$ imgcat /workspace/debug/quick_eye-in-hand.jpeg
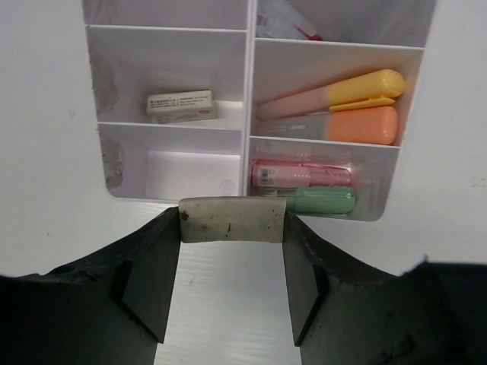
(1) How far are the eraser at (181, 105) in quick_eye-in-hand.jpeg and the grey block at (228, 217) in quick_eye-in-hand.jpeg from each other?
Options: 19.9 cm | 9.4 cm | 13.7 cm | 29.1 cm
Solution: 13.7 cm
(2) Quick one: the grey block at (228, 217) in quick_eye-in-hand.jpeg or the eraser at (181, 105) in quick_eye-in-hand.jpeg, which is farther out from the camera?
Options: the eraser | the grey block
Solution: the eraser
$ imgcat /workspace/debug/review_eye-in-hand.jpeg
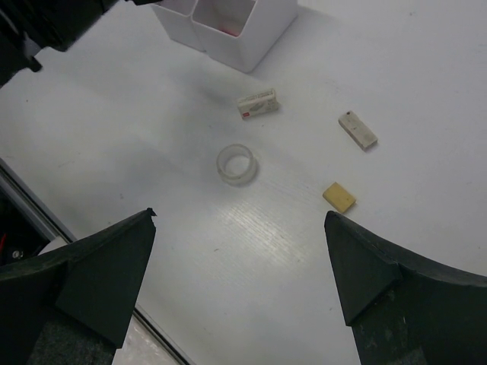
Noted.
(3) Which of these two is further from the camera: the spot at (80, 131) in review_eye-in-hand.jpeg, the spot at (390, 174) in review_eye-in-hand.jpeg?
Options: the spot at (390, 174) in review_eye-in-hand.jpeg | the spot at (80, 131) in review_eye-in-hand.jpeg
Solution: the spot at (80, 131) in review_eye-in-hand.jpeg
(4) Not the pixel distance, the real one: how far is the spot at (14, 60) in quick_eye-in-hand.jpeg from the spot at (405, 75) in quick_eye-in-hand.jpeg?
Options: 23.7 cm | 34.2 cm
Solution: 34.2 cm
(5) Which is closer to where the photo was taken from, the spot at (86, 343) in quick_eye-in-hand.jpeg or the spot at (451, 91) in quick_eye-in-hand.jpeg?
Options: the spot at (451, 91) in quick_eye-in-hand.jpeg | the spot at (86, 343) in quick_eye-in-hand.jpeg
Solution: the spot at (86, 343) in quick_eye-in-hand.jpeg
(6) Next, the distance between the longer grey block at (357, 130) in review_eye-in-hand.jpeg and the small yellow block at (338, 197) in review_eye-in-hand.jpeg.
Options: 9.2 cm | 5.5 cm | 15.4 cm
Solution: 9.2 cm
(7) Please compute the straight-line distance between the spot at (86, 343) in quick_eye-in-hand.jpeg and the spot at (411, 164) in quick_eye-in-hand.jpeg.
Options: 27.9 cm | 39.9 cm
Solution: 27.9 cm
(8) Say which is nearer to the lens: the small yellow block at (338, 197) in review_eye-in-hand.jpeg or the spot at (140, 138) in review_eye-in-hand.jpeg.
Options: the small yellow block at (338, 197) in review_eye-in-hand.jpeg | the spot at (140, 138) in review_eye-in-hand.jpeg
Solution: the small yellow block at (338, 197) in review_eye-in-hand.jpeg
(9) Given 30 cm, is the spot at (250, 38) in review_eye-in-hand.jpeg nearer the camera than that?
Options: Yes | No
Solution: No
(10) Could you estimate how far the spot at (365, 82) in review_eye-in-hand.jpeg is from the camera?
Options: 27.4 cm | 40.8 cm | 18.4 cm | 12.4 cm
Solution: 40.8 cm
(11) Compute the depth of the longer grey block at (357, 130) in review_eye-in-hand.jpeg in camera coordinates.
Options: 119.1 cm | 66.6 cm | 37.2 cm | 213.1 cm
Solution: 37.2 cm
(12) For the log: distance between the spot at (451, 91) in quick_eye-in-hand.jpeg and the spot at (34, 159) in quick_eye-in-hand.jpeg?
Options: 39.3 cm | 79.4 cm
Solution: 39.3 cm
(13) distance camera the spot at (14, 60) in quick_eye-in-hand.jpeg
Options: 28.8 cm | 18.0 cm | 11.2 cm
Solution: 28.8 cm
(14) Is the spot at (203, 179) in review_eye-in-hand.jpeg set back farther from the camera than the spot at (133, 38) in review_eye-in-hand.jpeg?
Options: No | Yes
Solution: No
